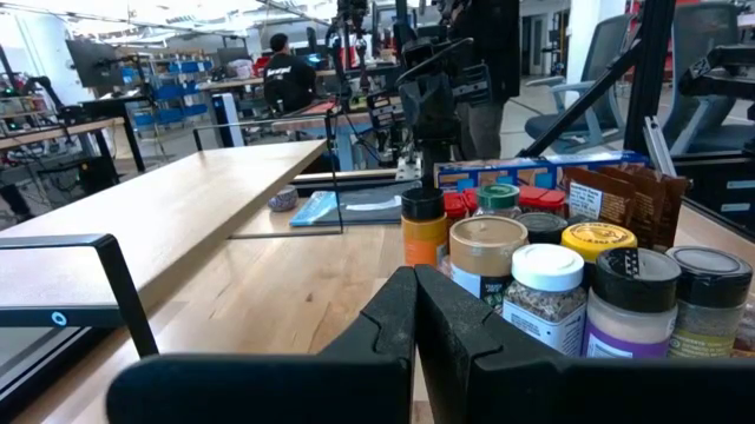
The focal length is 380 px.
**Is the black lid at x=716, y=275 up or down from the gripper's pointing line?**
Down

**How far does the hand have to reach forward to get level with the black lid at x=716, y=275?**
10.4 centimetres

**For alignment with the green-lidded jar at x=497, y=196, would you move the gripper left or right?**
Right

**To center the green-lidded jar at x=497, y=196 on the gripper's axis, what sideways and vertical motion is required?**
Right 10.4 centimetres, down 5.5 centimetres

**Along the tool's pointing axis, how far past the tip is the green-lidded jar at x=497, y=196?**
26.3 centimetres

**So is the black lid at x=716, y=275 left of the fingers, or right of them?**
Right

